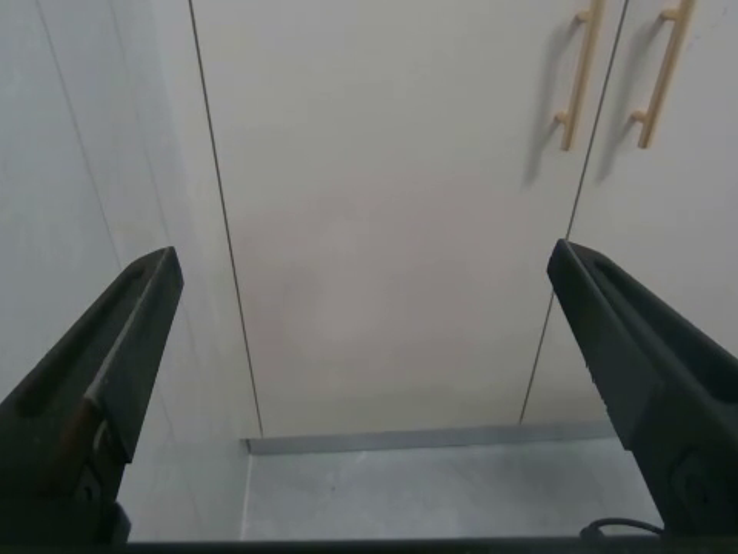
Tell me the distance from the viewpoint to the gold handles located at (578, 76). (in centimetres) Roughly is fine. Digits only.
50
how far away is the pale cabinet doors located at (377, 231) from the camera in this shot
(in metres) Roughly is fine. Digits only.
0.58
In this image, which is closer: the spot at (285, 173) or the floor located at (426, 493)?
spot at (285, 173)
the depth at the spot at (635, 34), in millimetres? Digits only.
499
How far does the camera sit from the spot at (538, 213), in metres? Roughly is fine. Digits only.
0.59
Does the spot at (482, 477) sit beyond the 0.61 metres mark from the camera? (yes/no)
yes
